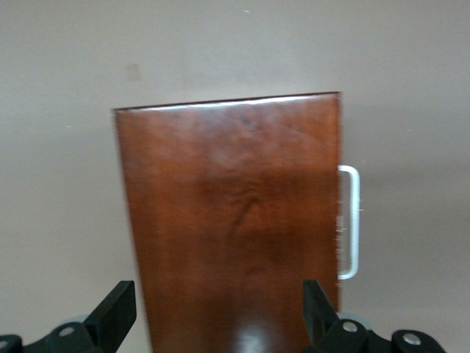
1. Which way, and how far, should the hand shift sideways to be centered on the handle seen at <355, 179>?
9.1 inches right or so.
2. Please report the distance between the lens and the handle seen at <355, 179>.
Close to 21.0 inches.
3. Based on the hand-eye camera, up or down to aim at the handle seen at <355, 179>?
Go up to aim at the handle seen at <355, 179>.
